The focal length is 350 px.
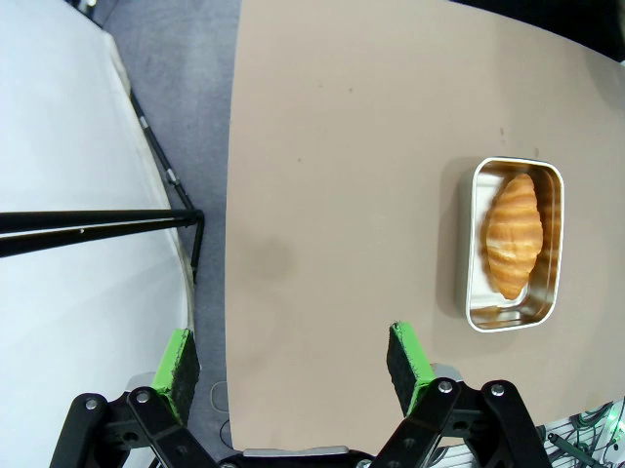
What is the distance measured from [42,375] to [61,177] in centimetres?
46.7

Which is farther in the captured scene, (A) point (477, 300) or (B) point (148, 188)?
(B) point (148, 188)

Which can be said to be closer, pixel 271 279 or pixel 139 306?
pixel 271 279

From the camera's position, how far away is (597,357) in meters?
0.40

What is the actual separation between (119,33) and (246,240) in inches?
54.46

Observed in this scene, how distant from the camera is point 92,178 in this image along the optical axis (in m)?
0.85

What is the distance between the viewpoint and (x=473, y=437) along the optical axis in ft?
0.29

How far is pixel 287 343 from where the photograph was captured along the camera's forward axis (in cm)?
39.5

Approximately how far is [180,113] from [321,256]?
42.31 inches

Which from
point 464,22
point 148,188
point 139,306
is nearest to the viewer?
point 464,22

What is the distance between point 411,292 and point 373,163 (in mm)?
152

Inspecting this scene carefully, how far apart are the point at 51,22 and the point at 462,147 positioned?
4.030 feet

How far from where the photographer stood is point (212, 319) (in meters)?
1.28

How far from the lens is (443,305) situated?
39.1cm

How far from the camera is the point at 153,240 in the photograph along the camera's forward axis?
107.5 cm

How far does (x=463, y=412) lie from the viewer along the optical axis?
90 mm

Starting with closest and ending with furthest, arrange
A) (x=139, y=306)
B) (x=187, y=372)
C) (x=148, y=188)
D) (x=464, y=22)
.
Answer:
(x=187, y=372) → (x=464, y=22) → (x=139, y=306) → (x=148, y=188)

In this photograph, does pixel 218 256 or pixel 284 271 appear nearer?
pixel 284 271

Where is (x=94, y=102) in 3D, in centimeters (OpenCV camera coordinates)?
(-69.0, -45.5, 95.8)

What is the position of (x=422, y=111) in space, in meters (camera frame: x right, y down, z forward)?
(0.133, -0.148, 0.369)

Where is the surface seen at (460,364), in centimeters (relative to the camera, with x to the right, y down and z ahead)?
(19.4, 15.3, 39.6)

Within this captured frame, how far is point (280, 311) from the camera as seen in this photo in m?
0.39

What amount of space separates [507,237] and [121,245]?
36.33 inches
